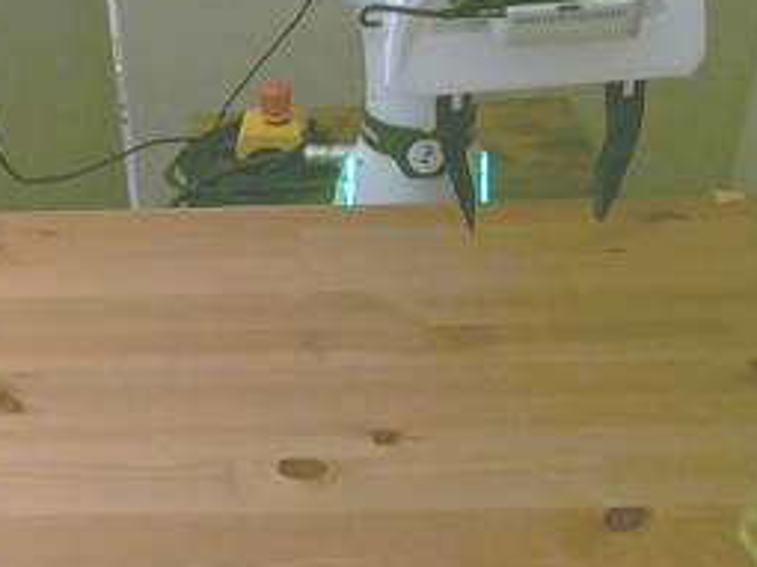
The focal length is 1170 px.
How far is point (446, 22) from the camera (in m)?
0.712
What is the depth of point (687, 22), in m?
0.709
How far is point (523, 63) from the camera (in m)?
0.721
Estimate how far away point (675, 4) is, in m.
0.705
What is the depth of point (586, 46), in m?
0.716
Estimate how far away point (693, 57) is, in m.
0.719
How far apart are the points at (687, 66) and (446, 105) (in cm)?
14.7
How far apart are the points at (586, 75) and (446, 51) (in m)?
0.089
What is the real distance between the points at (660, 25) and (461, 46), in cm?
12.0
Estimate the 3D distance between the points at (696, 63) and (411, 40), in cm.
17.7
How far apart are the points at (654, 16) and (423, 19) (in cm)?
14.0
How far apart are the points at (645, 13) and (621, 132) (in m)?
0.077
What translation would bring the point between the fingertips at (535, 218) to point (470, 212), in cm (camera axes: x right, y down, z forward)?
-4.6, -0.3, -1.4
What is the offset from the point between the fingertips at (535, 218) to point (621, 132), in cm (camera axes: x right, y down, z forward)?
4.5, -5.2, -3.9
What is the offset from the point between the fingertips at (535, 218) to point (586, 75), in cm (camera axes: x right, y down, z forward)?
1.6, -8.4, -6.3
